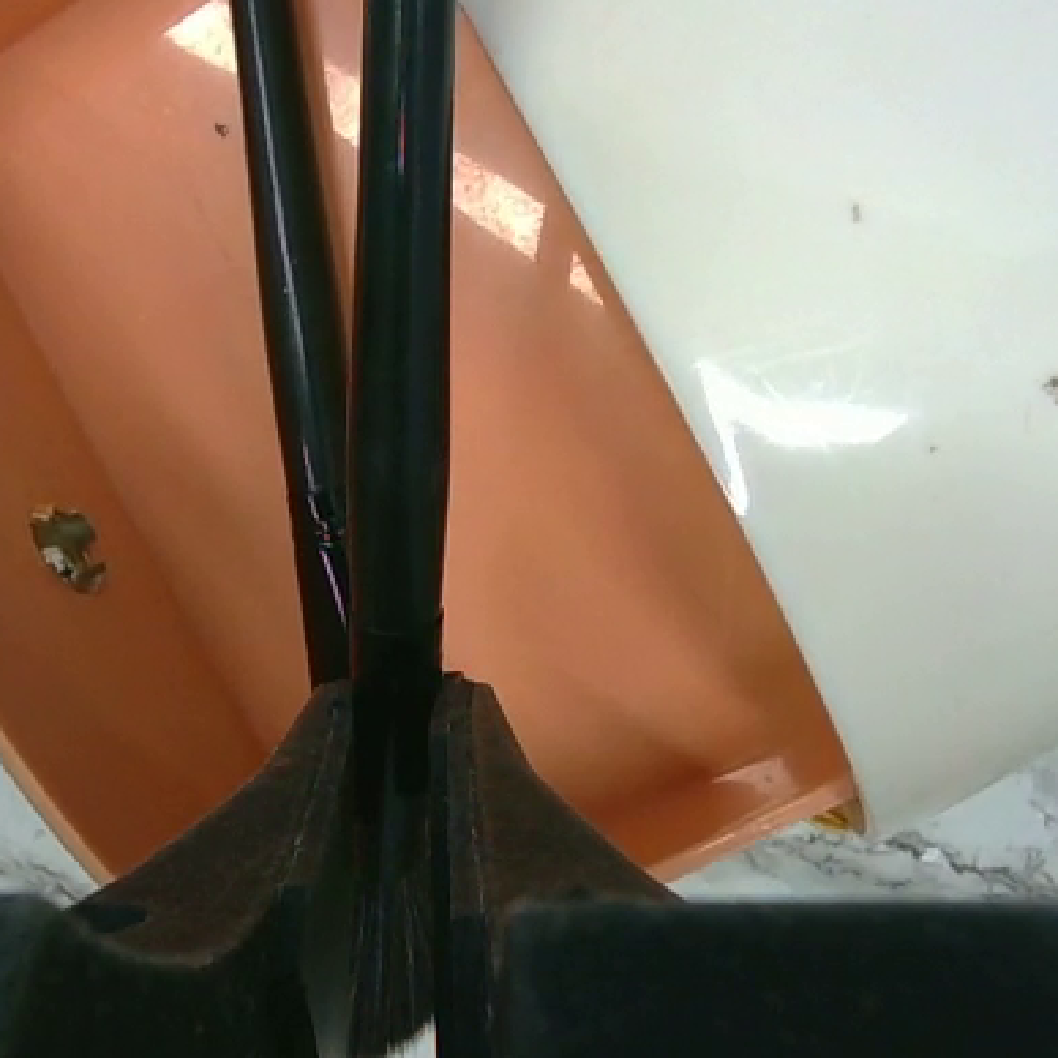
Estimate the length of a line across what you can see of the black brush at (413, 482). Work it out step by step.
True span ≈ 1.1 cm
Endpoints: (353, 481), (446, 483)
Span in the image = √((446 − 353)² + (483 − 481)²) = 93 px
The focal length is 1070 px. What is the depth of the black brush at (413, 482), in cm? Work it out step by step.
Distance = focal length × true span / span in the image = 1070 × 1.1 / 93 = 12.7 cm
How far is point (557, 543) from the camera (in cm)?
19.3
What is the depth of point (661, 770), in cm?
19.5
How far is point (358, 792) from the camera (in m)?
0.11
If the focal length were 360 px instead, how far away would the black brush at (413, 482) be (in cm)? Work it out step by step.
Distance = focal length × true span / span in the image = 360 × 1.1 / 93 = 4.3 cm
